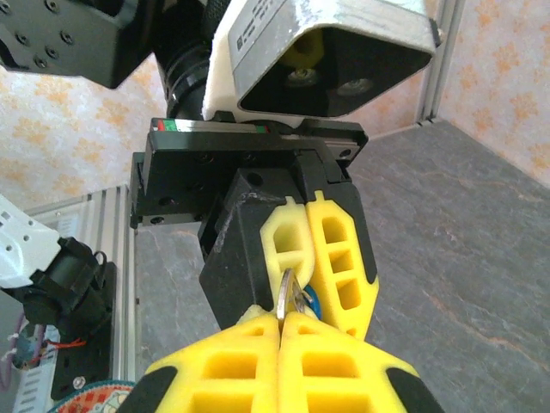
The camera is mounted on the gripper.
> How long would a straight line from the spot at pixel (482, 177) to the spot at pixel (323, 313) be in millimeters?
625 mm.
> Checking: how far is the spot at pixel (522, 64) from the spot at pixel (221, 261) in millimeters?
694 mm.
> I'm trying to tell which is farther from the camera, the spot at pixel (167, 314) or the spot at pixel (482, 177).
The spot at pixel (482, 177).
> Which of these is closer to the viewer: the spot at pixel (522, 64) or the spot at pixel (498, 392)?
The spot at pixel (498, 392).
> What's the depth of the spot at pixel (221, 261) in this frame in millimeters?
123 mm.
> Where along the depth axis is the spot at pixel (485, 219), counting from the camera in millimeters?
544 mm.
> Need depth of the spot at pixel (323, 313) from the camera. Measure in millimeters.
118 mm.
